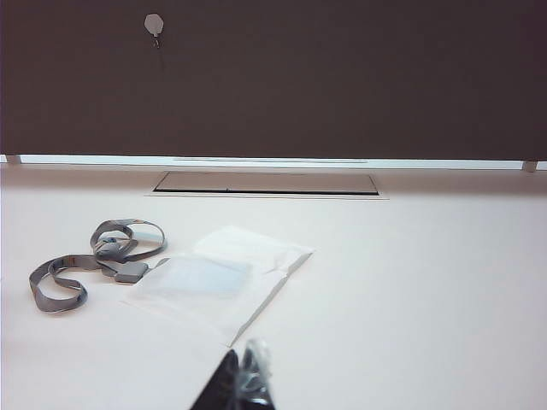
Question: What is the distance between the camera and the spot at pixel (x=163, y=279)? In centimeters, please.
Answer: 41.1 cm

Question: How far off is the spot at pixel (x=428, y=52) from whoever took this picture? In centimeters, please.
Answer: 65.4 cm

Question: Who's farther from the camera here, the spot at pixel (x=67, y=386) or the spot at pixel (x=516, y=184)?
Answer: The spot at pixel (x=516, y=184)

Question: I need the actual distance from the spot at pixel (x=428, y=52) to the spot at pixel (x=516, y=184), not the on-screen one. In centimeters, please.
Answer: 27.7 cm

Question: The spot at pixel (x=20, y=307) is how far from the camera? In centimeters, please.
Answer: 37.4 cm

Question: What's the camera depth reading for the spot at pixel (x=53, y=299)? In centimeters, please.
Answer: 36.8 cm

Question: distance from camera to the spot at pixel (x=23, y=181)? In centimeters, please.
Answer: 67.9 cm

